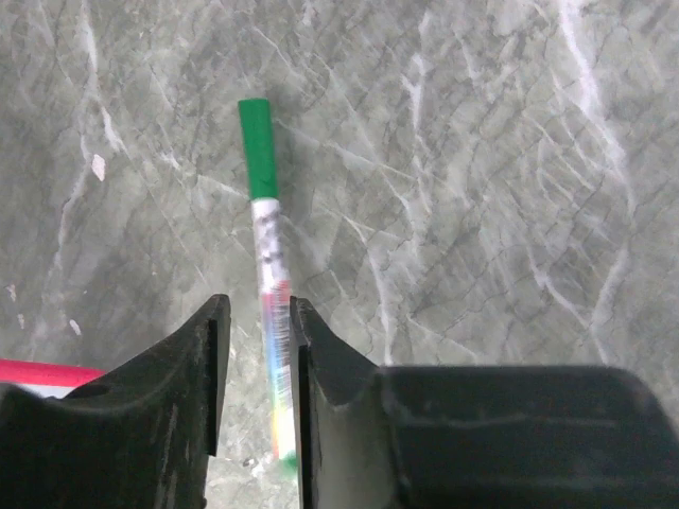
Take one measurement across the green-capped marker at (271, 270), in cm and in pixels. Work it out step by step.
Physical size ≈ 14.3 cm
Endpoints: (254, 99), (290, 460)
Apparent size = √((290 − 254)² + (460 − 99)²) = 363 px
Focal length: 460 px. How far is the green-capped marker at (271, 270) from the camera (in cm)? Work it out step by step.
Distance = focal length × physical size / apparent size = 460 × 14.3 / 363 = 18.1 cm
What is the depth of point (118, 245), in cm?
20.6
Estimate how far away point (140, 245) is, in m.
0.203
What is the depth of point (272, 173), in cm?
17.7
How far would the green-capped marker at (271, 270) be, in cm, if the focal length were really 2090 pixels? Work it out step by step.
Distance = focal length × physical size / apparent size = 2090 × 14.3 / 363 = 82.3 cm
